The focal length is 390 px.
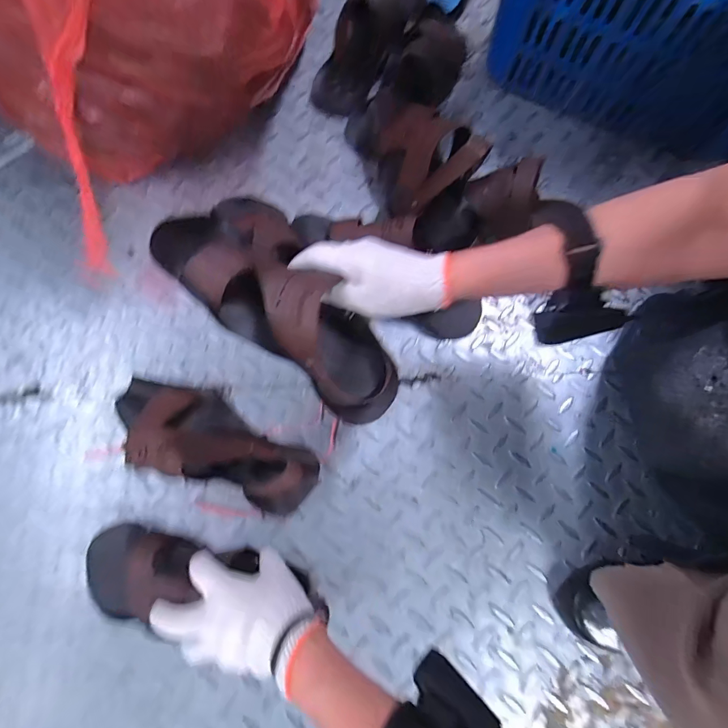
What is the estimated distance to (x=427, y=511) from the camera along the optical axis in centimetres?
46.3

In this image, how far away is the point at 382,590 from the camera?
44.0cm

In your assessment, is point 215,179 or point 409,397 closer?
point 409,397

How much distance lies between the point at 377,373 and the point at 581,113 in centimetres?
56.2

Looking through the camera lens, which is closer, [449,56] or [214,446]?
[214,446]

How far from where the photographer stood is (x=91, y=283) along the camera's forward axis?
1.727 feet

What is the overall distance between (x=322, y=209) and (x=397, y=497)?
0.411m

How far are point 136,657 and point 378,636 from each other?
0.845 feet

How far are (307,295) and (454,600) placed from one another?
37.5 centimetres

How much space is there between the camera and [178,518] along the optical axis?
0.446 meters

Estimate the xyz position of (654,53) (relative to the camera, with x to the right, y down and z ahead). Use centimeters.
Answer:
(37.6, -40.2, 50.1)

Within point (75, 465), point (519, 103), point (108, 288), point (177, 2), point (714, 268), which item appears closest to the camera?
point (714, 268)

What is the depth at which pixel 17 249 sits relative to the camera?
0.541 m

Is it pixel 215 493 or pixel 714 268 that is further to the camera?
pixel 215 493

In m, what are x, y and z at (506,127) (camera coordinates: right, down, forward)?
(0.229, -0.380, 0.621)

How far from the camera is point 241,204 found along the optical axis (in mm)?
535

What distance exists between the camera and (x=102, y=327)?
513 millimetres

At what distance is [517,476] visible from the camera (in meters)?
0.477

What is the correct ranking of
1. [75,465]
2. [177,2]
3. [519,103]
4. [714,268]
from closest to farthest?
1. [714,268]
2. [177,2]
3. [75,465]
4. [519,103]

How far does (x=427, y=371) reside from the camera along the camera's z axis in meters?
0.508

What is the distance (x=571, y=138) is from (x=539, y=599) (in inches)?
26.16

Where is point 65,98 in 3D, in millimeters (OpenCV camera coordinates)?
(-302, -269, 392)

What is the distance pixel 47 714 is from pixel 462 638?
436 millimetres
